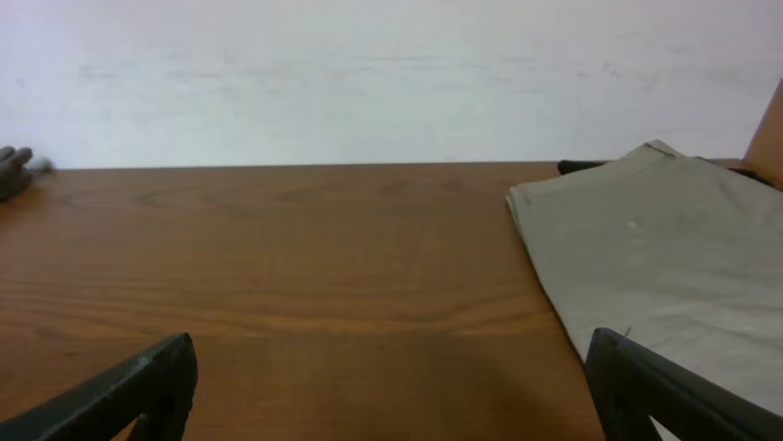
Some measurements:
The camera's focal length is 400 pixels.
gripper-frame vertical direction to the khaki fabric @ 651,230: down
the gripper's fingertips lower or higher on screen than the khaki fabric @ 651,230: lower
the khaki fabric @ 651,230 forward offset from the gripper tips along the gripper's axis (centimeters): 28.6
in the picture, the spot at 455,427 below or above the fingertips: below
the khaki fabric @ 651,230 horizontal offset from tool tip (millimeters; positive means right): +264
